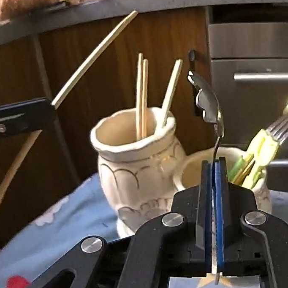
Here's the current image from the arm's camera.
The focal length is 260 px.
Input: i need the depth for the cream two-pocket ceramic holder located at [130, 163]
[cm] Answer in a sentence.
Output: In camera coordinates, the cream two-pocket ceramic holder located at [130, 163] has a depth of 22.6 cm.
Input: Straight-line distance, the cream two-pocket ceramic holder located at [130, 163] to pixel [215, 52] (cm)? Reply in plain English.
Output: Straight-line distance, the cream two-pocket ceramic holder located at [130, 163] to pixel [215, 52]: 38.2 cm.
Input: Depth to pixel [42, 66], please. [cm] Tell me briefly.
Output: Pixel [42, 66] is at a depth of 68.2 cm.
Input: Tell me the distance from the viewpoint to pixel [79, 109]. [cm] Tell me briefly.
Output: The depth at pixel [79, 109] is 71.7 cm.
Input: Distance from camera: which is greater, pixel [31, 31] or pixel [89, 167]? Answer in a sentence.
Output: Of pixel [31, 31] and pixel [89, 167], the more remote from the camera is pixel [89, 167].
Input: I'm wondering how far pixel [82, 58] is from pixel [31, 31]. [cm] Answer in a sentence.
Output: A string stretched from pixel [31, 31] to pixel [82, 58] would measure 16.8 cm.
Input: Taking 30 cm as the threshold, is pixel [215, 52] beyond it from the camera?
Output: yes
